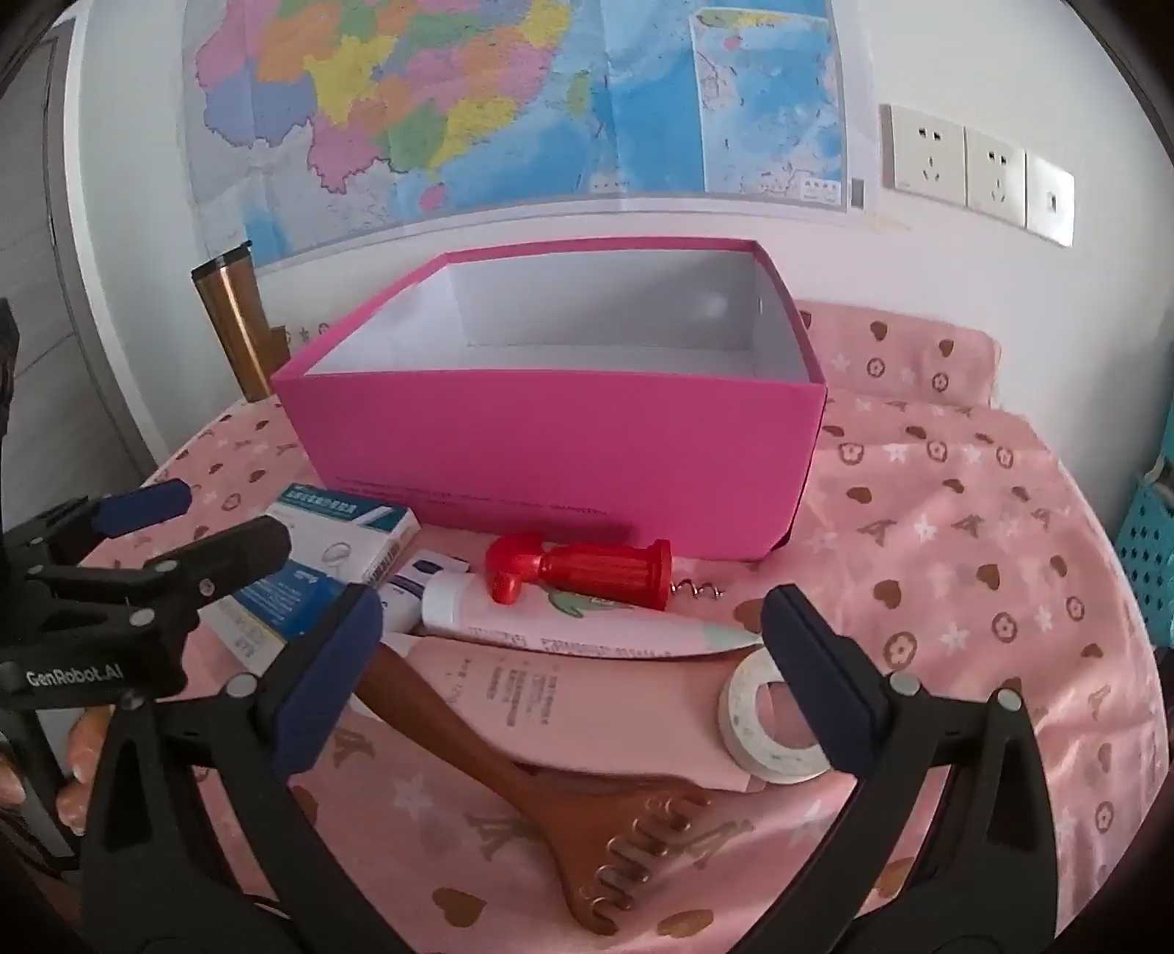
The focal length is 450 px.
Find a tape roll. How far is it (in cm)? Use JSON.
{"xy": [764, 723], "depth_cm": 14.7}
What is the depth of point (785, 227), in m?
0.328
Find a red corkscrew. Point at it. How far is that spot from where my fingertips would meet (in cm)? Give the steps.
Where the fingertips would meet: at (572, 585), depth ~ 12.9 cm
Red corkscrew: at (580, 569), depth ~ 19.1 cm
Ahead = object depth - fingertip depth = 19.1 - 12.9 = 6.2 cm
Right of the fingertips ~ 0.4 cm
Down from the fingertips ~ 1.0 cm
Total distance = sqrt(ahead**2 + right**2 + down**2) = sqrt(6.2**2 + 0.4**2 + 1.0**2) = 6.3 cm
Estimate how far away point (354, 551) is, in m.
0.223
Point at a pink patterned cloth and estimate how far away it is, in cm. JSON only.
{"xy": [954, 529], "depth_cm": 21.4}
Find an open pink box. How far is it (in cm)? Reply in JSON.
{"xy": [558, 441], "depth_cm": 18.6}
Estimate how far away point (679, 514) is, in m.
0.197
